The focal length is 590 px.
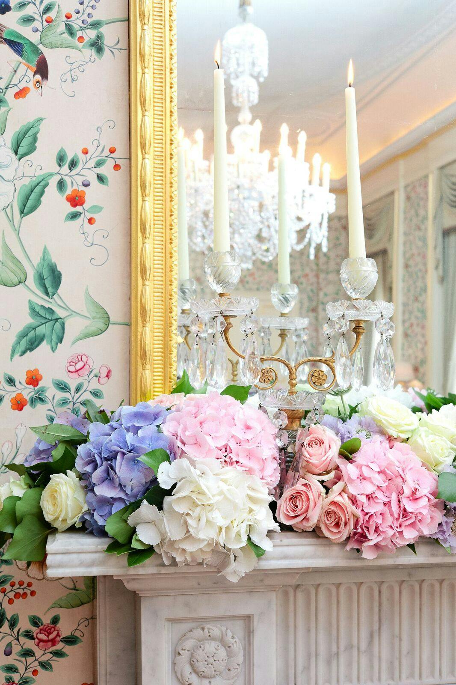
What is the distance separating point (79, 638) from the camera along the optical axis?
897mm

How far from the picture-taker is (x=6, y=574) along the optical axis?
2.92ft

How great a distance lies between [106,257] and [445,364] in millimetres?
617

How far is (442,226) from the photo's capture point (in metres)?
1.07

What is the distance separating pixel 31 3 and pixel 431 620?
1097 mm

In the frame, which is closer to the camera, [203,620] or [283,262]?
[203,620]

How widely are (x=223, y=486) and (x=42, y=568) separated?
34 centimetres

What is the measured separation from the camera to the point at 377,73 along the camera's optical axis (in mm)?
1020

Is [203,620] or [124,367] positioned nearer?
[203,620]

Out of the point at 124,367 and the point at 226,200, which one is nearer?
the point at 226,200

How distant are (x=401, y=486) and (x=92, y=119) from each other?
694mm

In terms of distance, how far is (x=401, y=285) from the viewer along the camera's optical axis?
1.04 meters

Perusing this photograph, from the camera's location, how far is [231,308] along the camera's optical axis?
2.40 feet

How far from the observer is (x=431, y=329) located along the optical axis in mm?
1060

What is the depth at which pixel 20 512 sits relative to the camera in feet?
2.38

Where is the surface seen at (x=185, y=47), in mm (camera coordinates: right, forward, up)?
(-68, 942, 468)

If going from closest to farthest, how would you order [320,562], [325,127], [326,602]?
[320,562]
[326,602]
[325,127]

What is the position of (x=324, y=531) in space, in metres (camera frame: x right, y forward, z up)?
(0.11, 0.69, -0.22)

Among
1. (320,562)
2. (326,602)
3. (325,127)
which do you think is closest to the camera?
(320,562)

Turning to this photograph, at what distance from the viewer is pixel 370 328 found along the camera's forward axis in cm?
102

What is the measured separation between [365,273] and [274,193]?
0.29m

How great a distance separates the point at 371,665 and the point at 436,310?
585mm

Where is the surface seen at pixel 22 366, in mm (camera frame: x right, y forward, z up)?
(-312, 902, -36)
